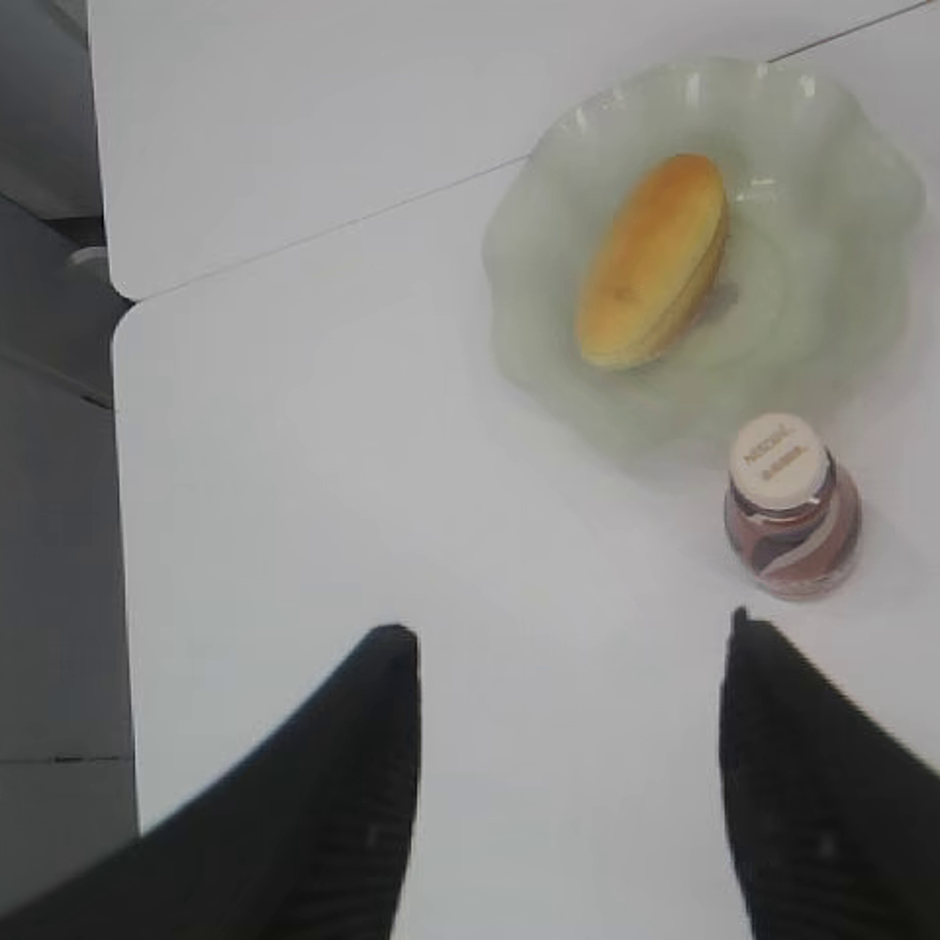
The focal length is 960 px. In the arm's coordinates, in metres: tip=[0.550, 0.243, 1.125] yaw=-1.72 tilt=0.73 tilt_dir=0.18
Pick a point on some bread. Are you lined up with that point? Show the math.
Bread: at (657, 263)
Going straight down, the gripper lands at: (769, 737)
Offset right in the picture: about -0.037 m
Offset up in the picture: about 0.220 m
Picture right, in the arm's axes = (cos(yaw), sin(yaw)) = (cos(-1.72), sin(-1.72)) = (-0.149, -0.989)
Picture up, in the arm's axes = (-sin(yaw), cos(yaw)) = (0.989, -0.149)
Move = offset right * picture right + offset up * picture up = -0.037 * (-0.149, -0.989) + 0.220 * (0.989, -0.149) = (0.223, 0.004) m
Goal = tip + move = (0.550, 0.243) + (0.223, 0.004) = (0.773, 0.247) m
Length of the move = sqrt(0.223^2 + 0.004^2) = 0.223 m
Lined up (within 0.02 m)? 0.223 >= 0.02, so no
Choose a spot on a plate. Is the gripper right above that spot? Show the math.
Plate: at (805, 304)
Going straight down, the gripper lands at: (769, 737)
Offset right in the picture: about 0.031 m
Offset up in the picture: about 0.218 m
Picture right, in the arm's axes = (cos(yaw), sin(yaw)) = (cos(-1.72), sin(-1.72)) = (-0.149, -0.989)
Picture up, in the arm's axes = (-sin(yaw), cos(yaw)) = (0.989, -0.149)
Move = offset right * picture right + offset up * picture up = 0.031 * (-0.149, -0.989) + 0.218 * (0.989, -0.149) = (0.211, -0.063) m
Goal = tip + move = (0.550, 0.243) + (0.211, -0.063) = (0.761, 0.180) m
Length of the move = sqrt(0.211^2 + (-0.063)^2) = 0.220 m
Lined up (within 0.02 m)? 0.220 >= 0.02, so no
